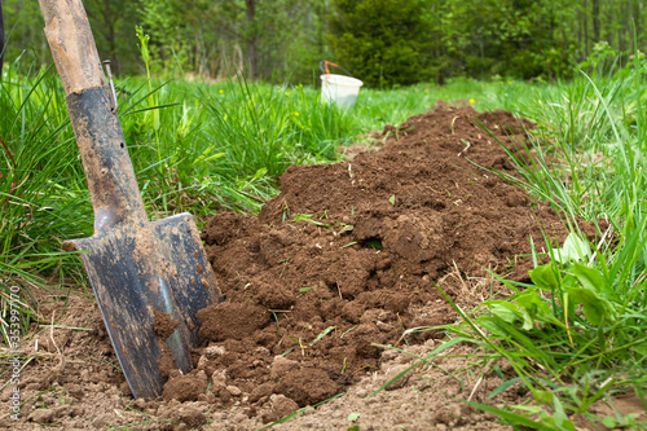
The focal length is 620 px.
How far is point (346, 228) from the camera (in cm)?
203.6
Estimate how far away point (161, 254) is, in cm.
181.8
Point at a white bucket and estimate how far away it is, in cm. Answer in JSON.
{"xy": [339, 89], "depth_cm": 444.0}
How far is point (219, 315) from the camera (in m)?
1.798
